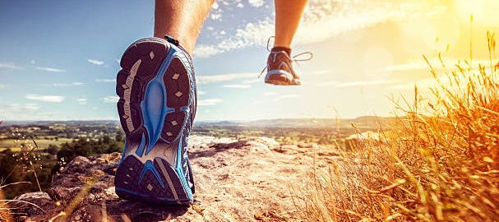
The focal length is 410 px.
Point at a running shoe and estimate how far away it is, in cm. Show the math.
Pixel: (155, 122)
Edges: (155, 202), (157, 38)
Size in pixels = sqrt((157 - 155)^2 + (202 - 38)^2) = 164 px
Physical size ≈ 25.0 cm
Depth = focal length * physical size / size in pixels = 410 * 25.0 / 164 = 62.5 cm
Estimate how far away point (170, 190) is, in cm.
61.5
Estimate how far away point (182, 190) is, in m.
0.621
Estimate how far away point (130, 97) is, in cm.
62.3
